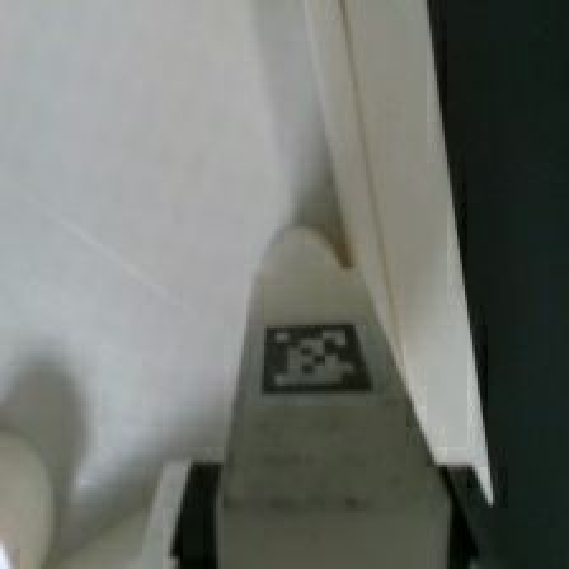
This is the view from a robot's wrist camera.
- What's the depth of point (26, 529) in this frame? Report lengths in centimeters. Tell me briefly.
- From the lens, point (26, 529) is about 13.7 centimeters away.
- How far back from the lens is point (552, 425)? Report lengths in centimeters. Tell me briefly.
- Point (552, 425) lies at roughly 15.8 centimeters from the camera.
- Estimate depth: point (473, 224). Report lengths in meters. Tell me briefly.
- Point (473, 224) is at a depth of 0.143 meters.
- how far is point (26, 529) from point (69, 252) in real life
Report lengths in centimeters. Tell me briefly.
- Measured point to point, point (69, 252) and point (26, 529) are 5.6 centimeters apart.
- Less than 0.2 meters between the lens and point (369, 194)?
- yep
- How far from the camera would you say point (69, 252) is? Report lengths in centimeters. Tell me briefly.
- Measured from the camera, point (69, 252) is 13.4 centimeters away.
